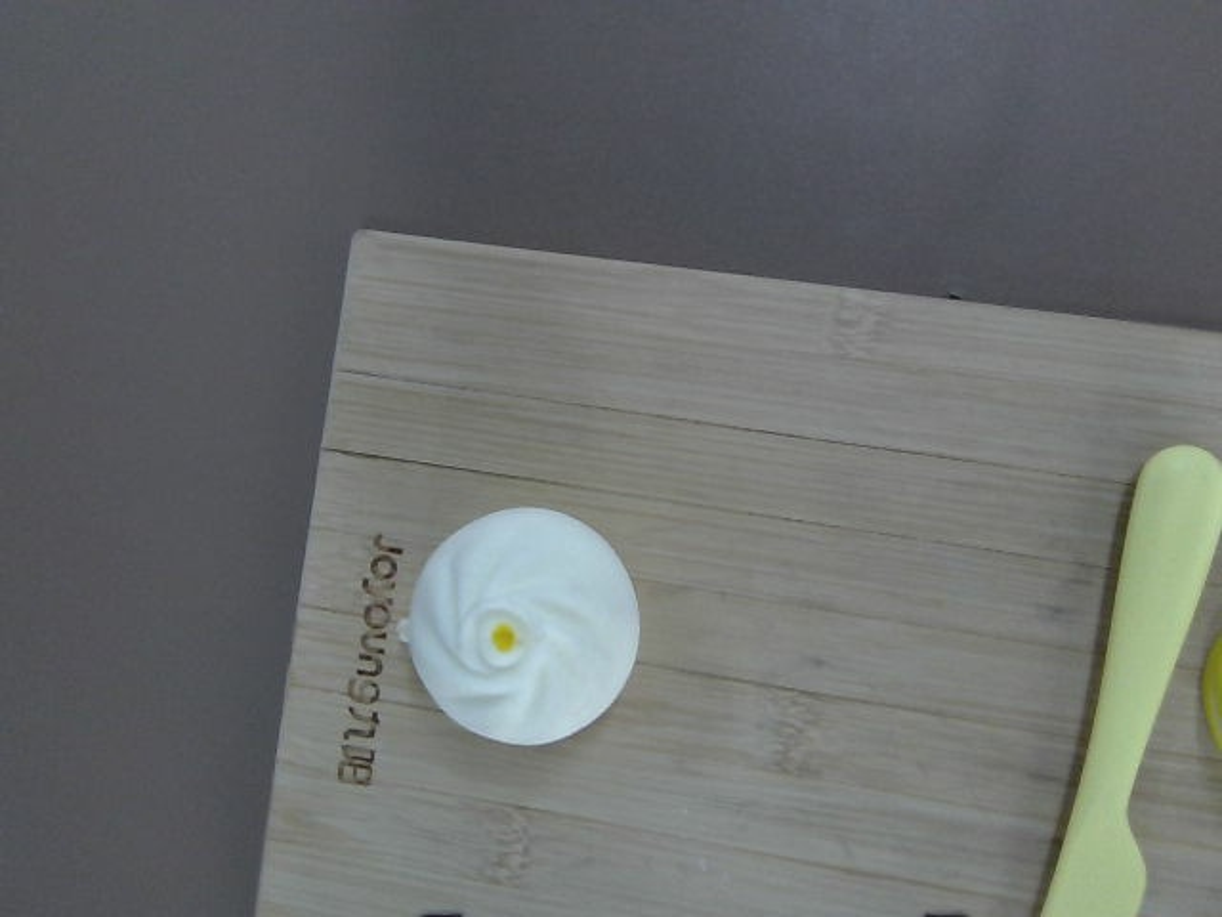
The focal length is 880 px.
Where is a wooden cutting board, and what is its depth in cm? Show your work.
Position in the image: (860, 491)
Endpoints: (304, 572), (1096, 666)
Apparent size = √((1096 − 304)² + (666 − 572)²) = 798 px
Physical size ≈ 21.9 cm
Depth = focal length × physical size / apparent size = 880 × 21.9 / 798 = 24.2 cm
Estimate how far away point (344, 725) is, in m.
0.254
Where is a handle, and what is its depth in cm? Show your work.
Position in the image: (1177, 501)
Endpoints: (1112, 805), (1192, 447)
Apparent size = √((1192 − 1112)² + (805 − 447)²) = 367 px
Physical size ≈ 9.4 cm
Depth = focal length × physical size / apparent size = 880 × 9.4 / 367 = 22.5 cm
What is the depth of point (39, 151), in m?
0.279
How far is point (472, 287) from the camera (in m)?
0.252
